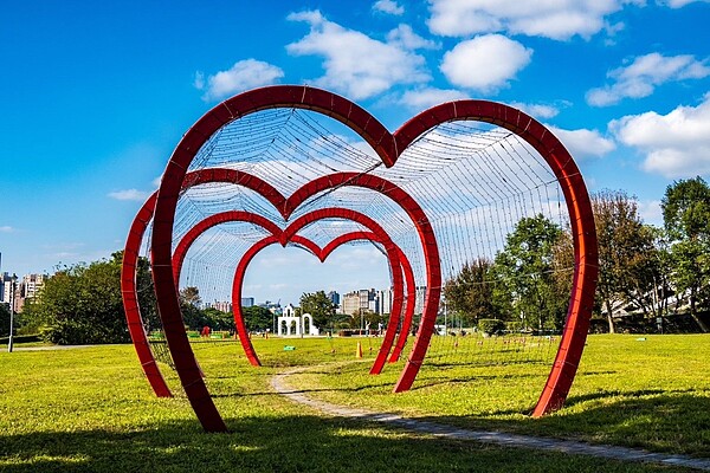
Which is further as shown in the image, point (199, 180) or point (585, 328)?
point (199, 180)

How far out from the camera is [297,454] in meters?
8.05

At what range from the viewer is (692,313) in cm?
4659

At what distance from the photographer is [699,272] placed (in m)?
44.6

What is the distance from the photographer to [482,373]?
18.0 metres

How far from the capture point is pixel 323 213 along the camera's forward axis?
62.5 ft

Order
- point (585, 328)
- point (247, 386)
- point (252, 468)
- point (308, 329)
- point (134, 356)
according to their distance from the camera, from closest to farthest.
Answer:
point (252, 468) < point (585, 328) < point (247, 386) < point (134, 356) < point (308, 329)

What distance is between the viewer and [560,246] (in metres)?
46.7

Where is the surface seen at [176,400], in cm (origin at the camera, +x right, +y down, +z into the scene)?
(-334, 308, 1363)

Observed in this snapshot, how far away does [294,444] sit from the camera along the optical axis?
870 centimetres

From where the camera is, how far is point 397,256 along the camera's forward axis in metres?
19.7

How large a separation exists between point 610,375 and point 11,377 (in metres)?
15.6

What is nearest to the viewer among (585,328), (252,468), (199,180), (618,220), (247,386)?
(252,468)

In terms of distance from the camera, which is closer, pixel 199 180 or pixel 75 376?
pixel 199 180

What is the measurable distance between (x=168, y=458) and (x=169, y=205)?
3.35 m

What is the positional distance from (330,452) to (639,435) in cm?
381

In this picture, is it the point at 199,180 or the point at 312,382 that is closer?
the point at 199,180

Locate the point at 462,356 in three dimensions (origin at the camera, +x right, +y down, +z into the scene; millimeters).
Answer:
(3788, 4249, 25688)

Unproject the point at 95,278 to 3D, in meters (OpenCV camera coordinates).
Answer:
(-18.14, 2.93, 50.72)

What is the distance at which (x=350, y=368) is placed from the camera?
21531 millimetres

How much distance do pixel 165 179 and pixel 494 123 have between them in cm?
511

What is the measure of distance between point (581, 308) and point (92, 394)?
977 centimetres

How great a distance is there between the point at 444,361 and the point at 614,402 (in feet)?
39.3
